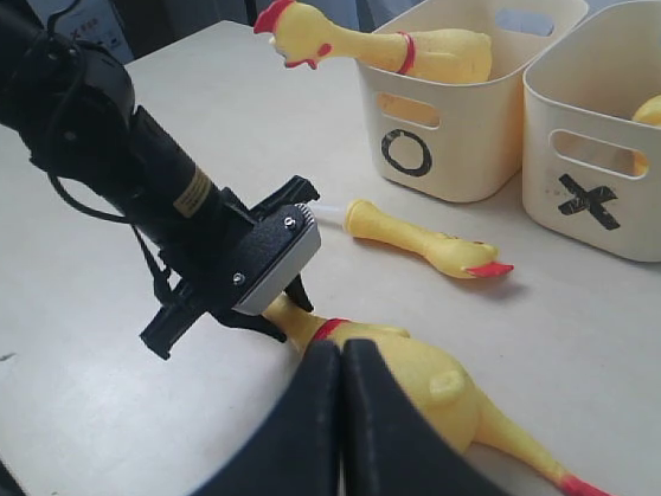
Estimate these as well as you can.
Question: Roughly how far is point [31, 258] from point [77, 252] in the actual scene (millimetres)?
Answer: roughly 50 millimetres

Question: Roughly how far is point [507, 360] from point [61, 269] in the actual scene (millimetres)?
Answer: roughly 457 millimetres

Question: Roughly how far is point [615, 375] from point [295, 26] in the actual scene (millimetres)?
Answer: roughly 389 millimetres

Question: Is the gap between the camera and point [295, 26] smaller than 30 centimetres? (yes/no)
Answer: no

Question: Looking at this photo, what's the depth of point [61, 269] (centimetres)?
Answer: That's 62.4 centimetres.

